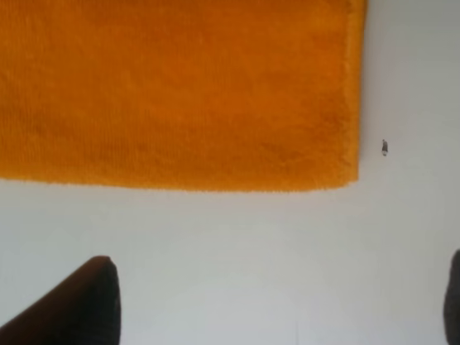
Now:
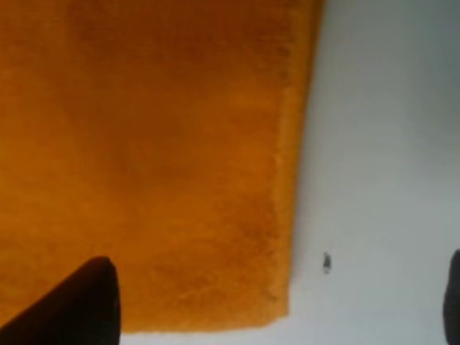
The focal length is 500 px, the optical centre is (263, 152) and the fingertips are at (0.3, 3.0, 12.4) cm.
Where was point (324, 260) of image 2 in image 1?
[383, 145]
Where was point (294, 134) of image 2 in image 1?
[357, 47]
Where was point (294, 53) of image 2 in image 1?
out of view
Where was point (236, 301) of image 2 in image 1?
[321, 166]
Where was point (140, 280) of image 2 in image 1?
[253, 153]
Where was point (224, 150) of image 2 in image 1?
[308, 60]
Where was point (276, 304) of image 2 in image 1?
[350, 168]
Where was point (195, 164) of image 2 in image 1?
[288, 71]
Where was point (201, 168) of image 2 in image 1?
[292, 74]
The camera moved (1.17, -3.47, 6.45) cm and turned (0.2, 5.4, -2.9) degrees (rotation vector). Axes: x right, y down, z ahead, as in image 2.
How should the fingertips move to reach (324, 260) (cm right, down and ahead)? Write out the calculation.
In image 1: (383, 145)
Lens distortion: small
With the camera's turn undone = (383, 145) rotated by (-0.2, -5.4, 2.9) degrees = (334, 152)
Disparity in y = 152 − 260 = -108 px
Pixels from centre = 152 − 152 = 0 px
Depth = (focal length × move down − pixels from centre × move ahead) ÷ disparity = (500 × (-3.47) − 0 × 6.45) ÷ (-108) = (-1735 − 0) ÷ (-108) = -1735 ÷ (-108) = 16.1 cm
Right of the camera = (x − centre x) × depth ÷ focal length = (324 − 263) × 16.1 ÷ 500 = 2.0 cm
Down from the camera = (y − centre y) × depth ÷ focal length = (260 − 152) × 16.1 ÷ 500 = 3.5 cm
Offset = (right, down, depth) − fingertips = (2.0, 3.5, 16.1) − (0.3, 3.0, 12.4) = (1.7, 0.5, 3.7) cm
If I closed now, would that point be between the fingertips? no
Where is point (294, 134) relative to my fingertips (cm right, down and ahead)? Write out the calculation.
In image 1: (357, 47)
Lens distortion: small
With the camera's turn undone = (357, 47) rotated by (-0.2, -5.4, 2.9) degrees = (314, 54)
Disparity in y = 54 − 134 = -80 px
Pixels from centre = 54 − 152 = -98 px
Depth = (focal length × move down − pixels from centre × move ahead) ÷ disparity = (500 × (-3.47) − (-98) × 6.45) ÷ (-80) = (-1735 − (-632.1)) ÷ (-80) = -1102.9 ÷ (-80) = 13.8 cm
Right of the camera = (x − centre x) × depth ÷ focal length = (294 − 263) × 13.8 ÷ 500 = 0.9 cm
Down from the camera = (y − centre y) × depth ÷ focal length = (134 − 152) × 13.8 ÷ 500 = -0.5 cm
Offset = (right, down, depth) − fingertips = (0.9, -0.5, 13.8) − (0.3, 3.0, 12.4) = (0.6, -3.5, 1.4) cm
If I closed now, would that point be between the fingertips? no
